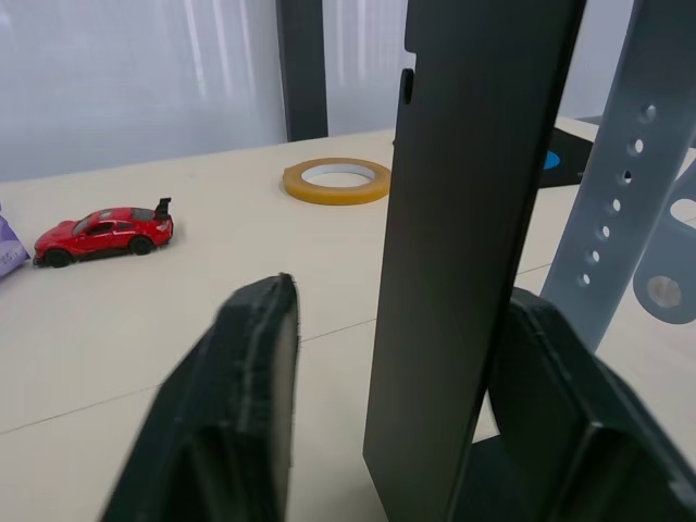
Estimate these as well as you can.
Q1. Estimate, in the real 3D scene, the distance from the spot at (255, 61) to the spot at (595, 165). Use centimeters. Return JSON.
A1. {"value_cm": 70.4}

Q2. Identify whichever of the spot at (449, 422) and the spot at (255, 61) lies farther from the camera. Return JSON.
A2. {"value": "spot at (255, 61)"}

Q3. How far is the spot at (32, 84) to the spot at (449, 422), in centimeters? Return JSON.
A3. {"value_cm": 72.5}

Q4. depth from camera for the spot at (606, 249)
Use centimeters. Return JSON.
A4. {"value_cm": 10.0}

Q5. Need depth of the spot at (32, 84) from the camera. Use centimeters. Return JSON.
A5. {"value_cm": 58.0}

Q6. Quick one: depth of the spot at (595, 165), in centimeters? Return JSON.
A6. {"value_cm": 9.8}

Q7. Checking: how far is the spot at (636, 129) from my camera right now, in centimeters? Return JSON.
A7. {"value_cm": 8.8}

Q8. If you stretched a string from the spot at (606, 249) straight to the spot at (636, 129), how long would it be, in centimeters? Return JSON.
A8. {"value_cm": 2.8}

